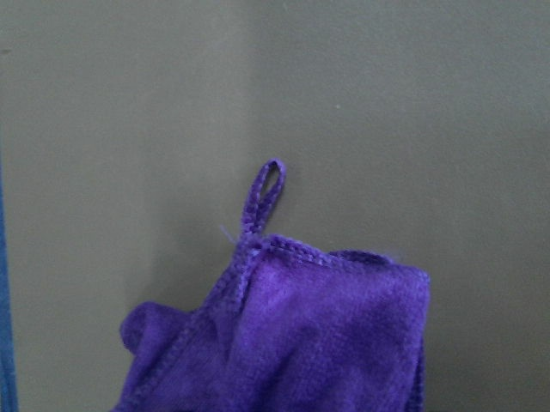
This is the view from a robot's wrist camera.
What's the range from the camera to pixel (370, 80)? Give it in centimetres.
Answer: It's about 15.7 cm away.
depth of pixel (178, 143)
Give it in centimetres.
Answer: Estimated at 17.7 cm.
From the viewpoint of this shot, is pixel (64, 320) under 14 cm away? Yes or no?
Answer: No.
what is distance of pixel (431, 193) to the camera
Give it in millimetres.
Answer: Roughly 155 mm from the viewpoint.
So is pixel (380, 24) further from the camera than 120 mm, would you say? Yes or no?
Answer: Yes.
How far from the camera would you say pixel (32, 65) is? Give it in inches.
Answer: It's roughly 7.5 in from the lens.
